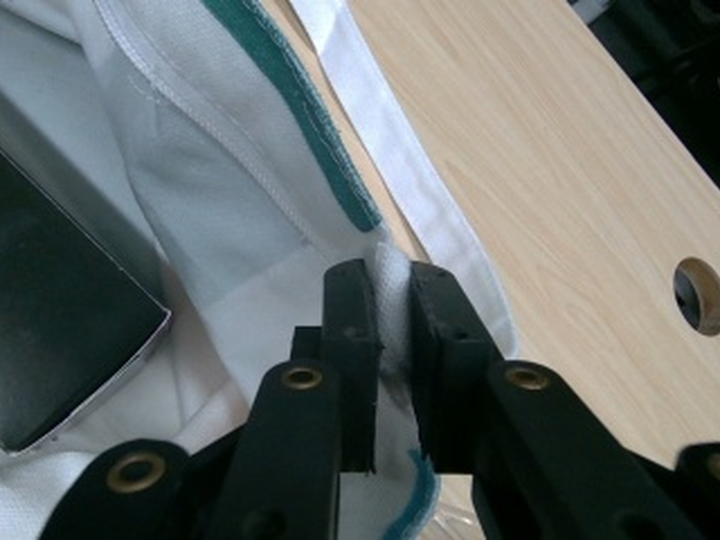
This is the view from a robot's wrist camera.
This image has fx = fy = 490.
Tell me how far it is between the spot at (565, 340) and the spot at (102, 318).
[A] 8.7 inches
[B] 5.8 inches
A
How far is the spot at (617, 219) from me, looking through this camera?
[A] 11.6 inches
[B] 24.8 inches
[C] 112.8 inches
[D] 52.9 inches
A
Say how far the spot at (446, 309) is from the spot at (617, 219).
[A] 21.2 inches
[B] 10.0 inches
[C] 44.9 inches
B
